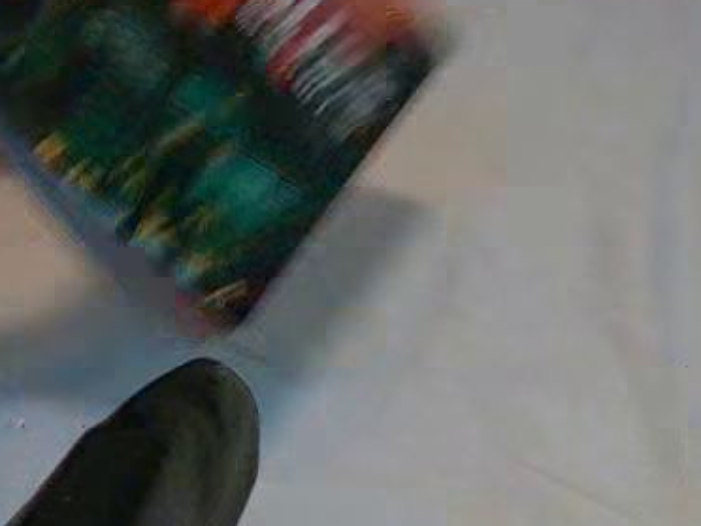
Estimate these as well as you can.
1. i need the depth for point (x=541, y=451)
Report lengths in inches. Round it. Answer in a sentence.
The distance from the camera to point (x=541, y=451) is 12 inches.
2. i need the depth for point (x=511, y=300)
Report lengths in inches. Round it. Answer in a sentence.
The distance from the camera to point (x=511, y=300) is 15 inches.
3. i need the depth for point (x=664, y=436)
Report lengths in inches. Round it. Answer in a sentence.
The distance from the camera to point (x=664, y=436) is 12 inches.
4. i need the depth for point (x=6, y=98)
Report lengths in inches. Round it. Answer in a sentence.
The distance from the camera to point (x=6, y=98) is 9 inches.
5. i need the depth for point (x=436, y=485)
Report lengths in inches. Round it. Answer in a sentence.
The distance from the camera to point (x=436, y=485) is 11 inches.
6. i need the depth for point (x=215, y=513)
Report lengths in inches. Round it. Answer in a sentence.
The distance from the camera to point (x=215, y=513) is 3 inches.
